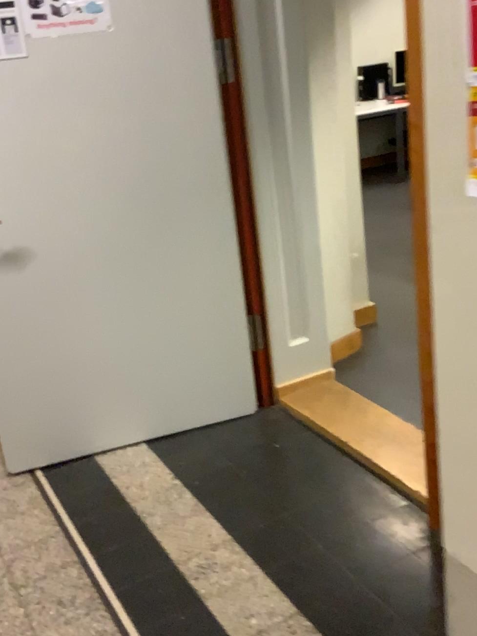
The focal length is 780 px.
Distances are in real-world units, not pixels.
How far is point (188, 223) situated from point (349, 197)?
107 centimetres

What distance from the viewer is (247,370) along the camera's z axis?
129 inches

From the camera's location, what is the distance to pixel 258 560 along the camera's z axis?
95.6 inches

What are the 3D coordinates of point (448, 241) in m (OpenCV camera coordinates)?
(0.43, -0.16, 1.58)

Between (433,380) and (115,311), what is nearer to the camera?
(433,380)

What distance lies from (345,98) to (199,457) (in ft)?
5.83

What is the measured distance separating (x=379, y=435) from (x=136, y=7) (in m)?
1.80

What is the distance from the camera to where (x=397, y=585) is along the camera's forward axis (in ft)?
7.32

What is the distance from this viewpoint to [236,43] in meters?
2.90

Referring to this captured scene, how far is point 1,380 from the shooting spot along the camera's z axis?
2.97 m

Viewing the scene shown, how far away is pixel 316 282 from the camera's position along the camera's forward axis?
3.47 m

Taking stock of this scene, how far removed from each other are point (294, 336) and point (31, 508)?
128 centimetres

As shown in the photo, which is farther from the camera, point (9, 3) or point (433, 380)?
point (9, 3)

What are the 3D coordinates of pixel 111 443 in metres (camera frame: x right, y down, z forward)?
(-0.51, 0.50, 3.19)

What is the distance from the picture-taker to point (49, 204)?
9.29 feet

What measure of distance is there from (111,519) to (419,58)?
6.03 feet

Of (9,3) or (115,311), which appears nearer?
(9,3)

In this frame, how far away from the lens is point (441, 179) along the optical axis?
154 cm

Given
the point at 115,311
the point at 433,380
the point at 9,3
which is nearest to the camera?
the point at 433,380

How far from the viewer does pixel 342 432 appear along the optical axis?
9.99 feet

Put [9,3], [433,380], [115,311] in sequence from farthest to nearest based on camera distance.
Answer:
[115,311], [9,3], [433,380]

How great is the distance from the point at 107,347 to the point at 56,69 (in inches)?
41.5

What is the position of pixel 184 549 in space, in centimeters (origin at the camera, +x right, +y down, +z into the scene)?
(-17, 72, 252)
